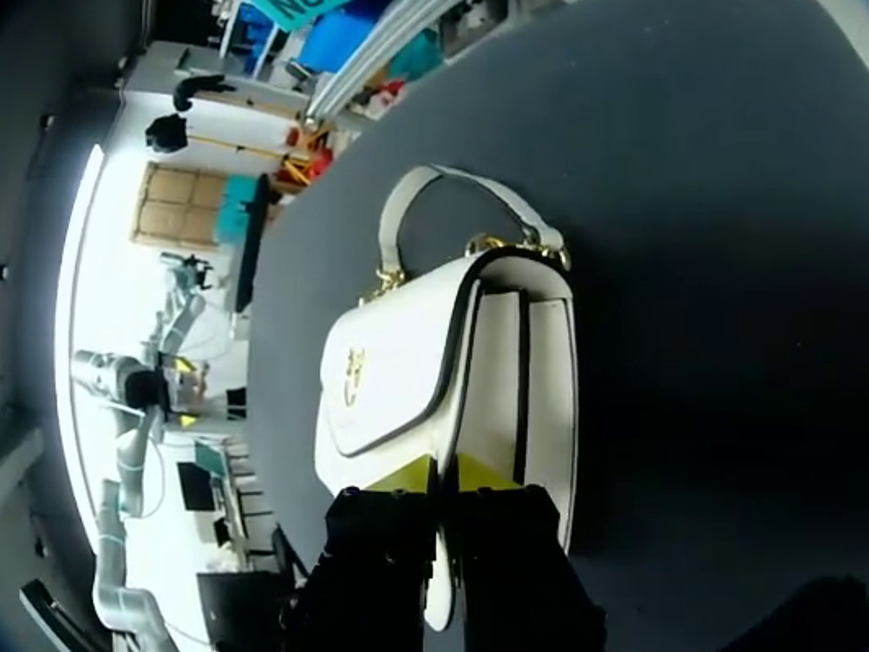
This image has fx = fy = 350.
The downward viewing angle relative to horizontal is 39 degrees.
